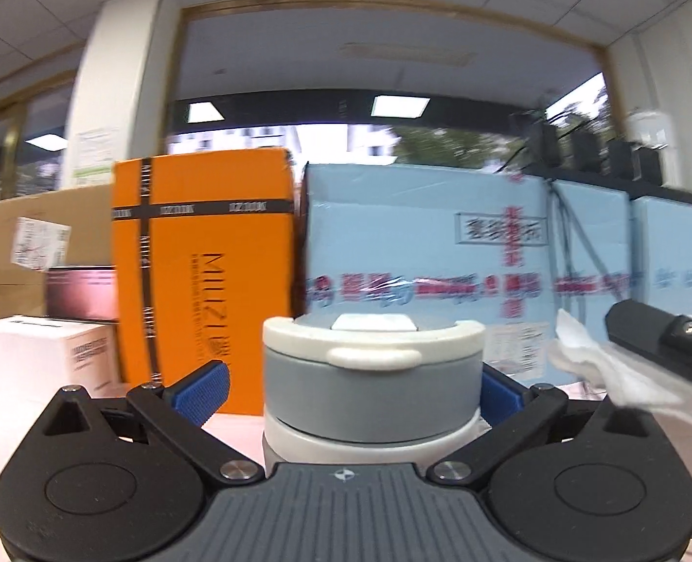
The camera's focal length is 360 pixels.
> Which is closer to the camera if you compare the spot at column 609, row 102 and the spot at column 289, row 373? Reply in plain English.
The spot at column 289, row 373 is the nearer one.
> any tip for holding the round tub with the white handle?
grip its sides evenly, keep it level
> distance from camera to the pale pink table near column 228, row 426 (inches)? Roughly is fine. Reply in plain English.
Roughly 14in.
> In this picture, how far from the camera is the grey-and-white container near column 373, row 373 (inches)? Roughly is fine. Reply in plain English.
Its depth is about 4in.
> The spot at column 370, row 92 is less than 73in from camera, true? (Y/N)
N
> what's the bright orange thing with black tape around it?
a cardboard box
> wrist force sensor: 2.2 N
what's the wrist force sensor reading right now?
The wrist force sensor reads 2.2 N.
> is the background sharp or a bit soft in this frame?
a bit soft
